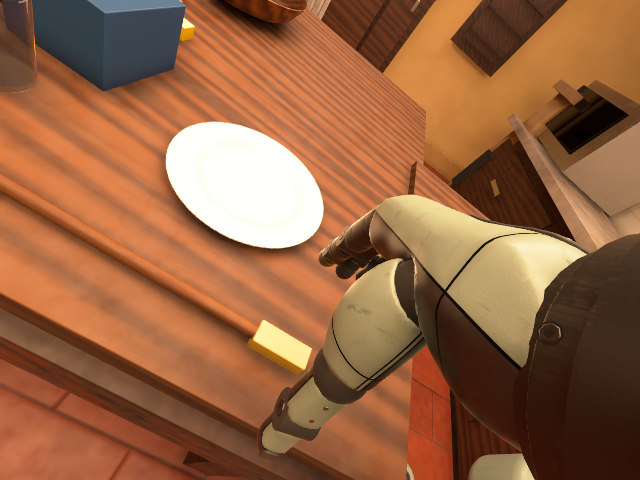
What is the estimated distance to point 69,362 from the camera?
0.935ft

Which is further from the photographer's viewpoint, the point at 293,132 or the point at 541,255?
the point at 293,132

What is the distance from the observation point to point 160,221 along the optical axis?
0.361m

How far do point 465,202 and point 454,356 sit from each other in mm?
951

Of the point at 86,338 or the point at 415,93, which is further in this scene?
the point at 415,93

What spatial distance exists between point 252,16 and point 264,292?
0.900 metres

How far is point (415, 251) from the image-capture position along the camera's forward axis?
0.088 m

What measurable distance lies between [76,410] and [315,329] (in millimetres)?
900

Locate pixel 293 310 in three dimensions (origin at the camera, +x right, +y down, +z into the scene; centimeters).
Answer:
(-3.6, 9.6, 39.3)

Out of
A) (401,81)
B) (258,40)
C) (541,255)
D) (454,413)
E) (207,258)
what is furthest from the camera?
(401,81)

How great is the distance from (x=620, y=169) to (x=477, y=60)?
1543 millimetres

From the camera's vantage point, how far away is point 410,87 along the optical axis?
3.076 meters

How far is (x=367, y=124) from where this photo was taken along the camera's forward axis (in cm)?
89.2

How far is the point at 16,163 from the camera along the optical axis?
31.0 centimetres

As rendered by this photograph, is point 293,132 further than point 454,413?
No

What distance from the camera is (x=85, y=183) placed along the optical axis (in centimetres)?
33.8

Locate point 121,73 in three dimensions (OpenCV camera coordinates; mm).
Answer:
(-295, -248, 431)

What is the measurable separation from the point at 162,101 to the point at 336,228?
0.361 meters

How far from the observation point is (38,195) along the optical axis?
0.291 metres

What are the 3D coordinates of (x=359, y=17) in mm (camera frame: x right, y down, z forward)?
(370, -2085, 2716)

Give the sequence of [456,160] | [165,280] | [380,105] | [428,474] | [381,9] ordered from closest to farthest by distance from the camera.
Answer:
[165,280], [380,105], [428,474], [381,9], [456,160]

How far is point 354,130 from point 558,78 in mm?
3067

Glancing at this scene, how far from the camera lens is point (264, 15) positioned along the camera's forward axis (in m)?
0.803
